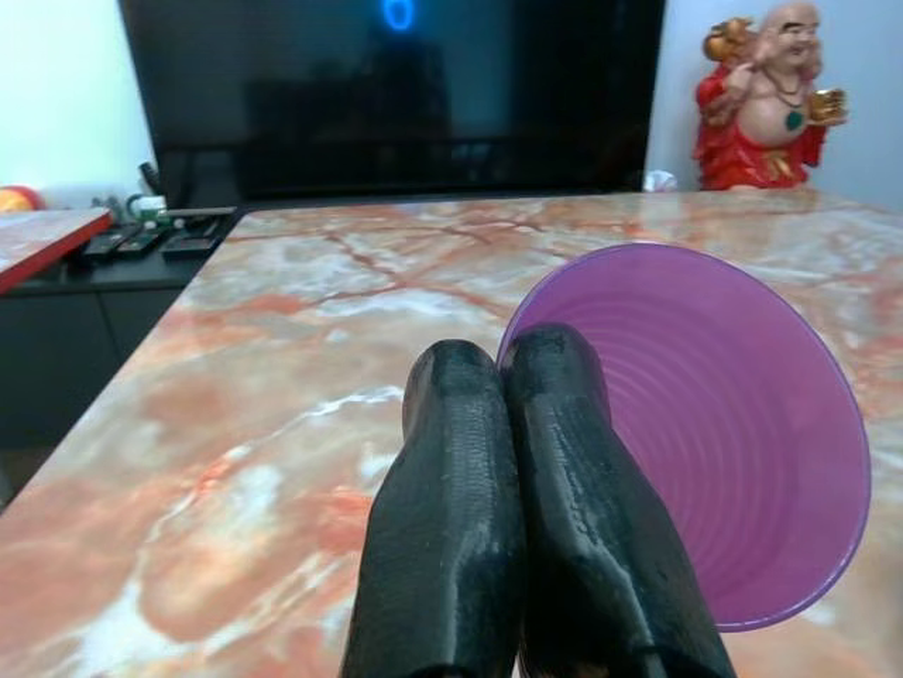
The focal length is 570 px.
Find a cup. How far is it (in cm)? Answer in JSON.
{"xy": [718, 454], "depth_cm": 13.9}
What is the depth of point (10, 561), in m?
0.245
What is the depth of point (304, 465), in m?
0.299
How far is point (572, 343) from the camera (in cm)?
9.6
